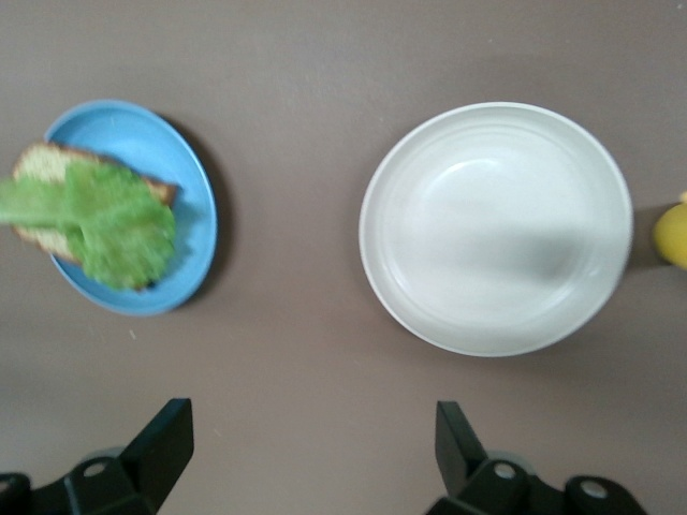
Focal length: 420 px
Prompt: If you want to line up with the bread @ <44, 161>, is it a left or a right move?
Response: left

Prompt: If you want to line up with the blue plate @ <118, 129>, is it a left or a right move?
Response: left

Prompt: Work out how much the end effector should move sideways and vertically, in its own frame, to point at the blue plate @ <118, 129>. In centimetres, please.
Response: 19.9 cm left, 15.4 cm up

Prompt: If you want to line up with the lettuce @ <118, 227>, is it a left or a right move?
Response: left

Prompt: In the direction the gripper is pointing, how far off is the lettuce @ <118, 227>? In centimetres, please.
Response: 21.4 cm

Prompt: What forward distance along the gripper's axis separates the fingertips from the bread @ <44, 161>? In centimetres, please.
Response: 22.7 cm

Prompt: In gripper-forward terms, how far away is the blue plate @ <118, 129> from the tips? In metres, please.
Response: 0.241 m

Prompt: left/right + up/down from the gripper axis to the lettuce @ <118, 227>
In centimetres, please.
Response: 19.0 cm left, 6.4 cm up

